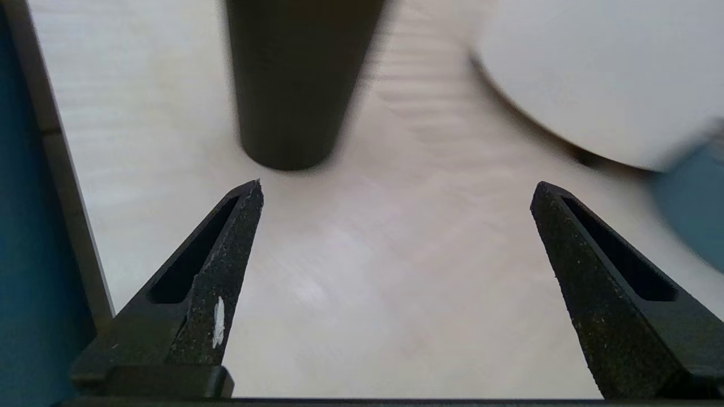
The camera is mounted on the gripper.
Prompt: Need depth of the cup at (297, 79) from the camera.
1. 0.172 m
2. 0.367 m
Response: 1. 0.172 m

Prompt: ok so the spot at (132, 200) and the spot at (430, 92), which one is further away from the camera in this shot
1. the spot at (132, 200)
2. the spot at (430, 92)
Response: 2. the spot at (430, 92)

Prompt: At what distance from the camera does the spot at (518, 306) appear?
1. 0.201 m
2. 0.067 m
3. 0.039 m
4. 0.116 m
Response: 1. 0.201 m

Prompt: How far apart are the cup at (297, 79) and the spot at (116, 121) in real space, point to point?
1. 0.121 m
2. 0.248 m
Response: 1. 0.121 m

